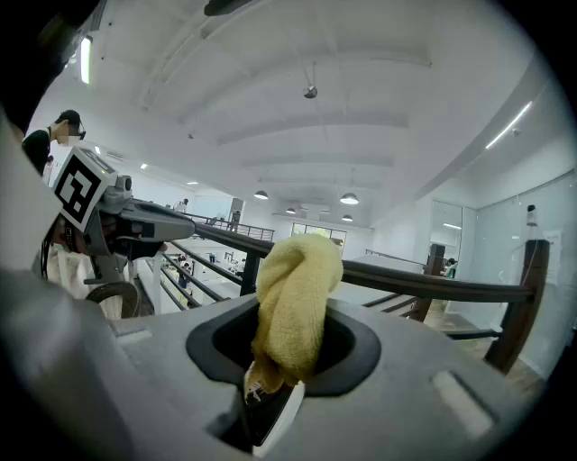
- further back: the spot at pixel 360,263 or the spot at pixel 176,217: The spot at pixel 360,263
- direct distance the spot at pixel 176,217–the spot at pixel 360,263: 50.5 centimetres
